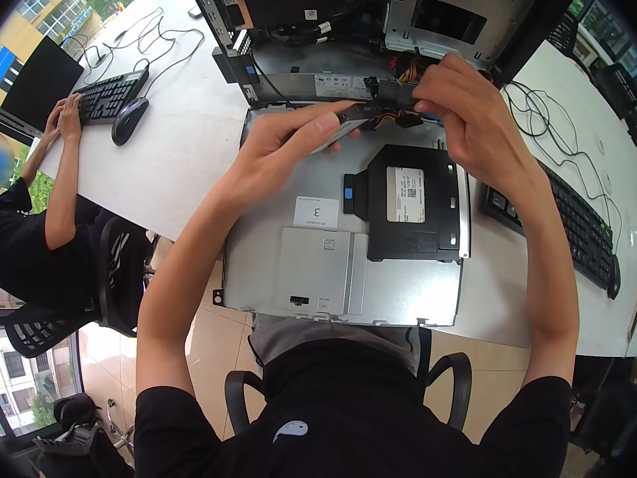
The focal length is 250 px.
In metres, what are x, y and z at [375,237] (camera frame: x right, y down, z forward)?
(0.062, -0.002, 0.263)

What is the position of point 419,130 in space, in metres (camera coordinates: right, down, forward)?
(0.126, -0.133, 0.262)

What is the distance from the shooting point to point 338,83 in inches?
9.83

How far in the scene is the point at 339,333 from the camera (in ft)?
1.532

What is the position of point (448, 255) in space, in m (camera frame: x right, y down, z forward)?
(0.151, 0.019, 0.253)

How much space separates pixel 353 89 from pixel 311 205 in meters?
0.156

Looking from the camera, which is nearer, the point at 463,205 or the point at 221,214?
the point at 221,214

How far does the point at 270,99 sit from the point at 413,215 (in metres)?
0.235

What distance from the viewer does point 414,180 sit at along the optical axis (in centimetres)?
26.0

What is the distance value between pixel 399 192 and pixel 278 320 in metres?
0.393

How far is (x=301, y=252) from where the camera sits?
264mm

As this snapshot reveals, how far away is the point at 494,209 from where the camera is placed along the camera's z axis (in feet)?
0.853

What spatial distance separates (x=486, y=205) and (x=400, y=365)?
34.0cm

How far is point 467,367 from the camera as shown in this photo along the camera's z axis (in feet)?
1.401

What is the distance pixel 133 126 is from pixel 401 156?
0.459m

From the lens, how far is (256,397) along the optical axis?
0.473 meters

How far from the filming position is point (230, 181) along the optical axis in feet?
0.688

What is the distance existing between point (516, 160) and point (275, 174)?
20.0 centimetres

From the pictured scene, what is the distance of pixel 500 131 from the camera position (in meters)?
0.129
